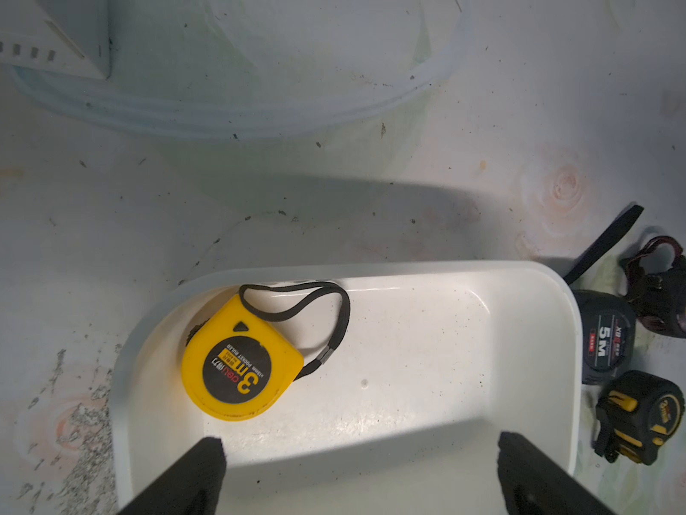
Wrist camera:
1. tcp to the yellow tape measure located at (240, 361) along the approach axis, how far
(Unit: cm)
~6 cm
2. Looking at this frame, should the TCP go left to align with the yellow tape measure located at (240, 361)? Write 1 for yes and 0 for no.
1
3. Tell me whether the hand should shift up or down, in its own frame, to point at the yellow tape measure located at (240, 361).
down
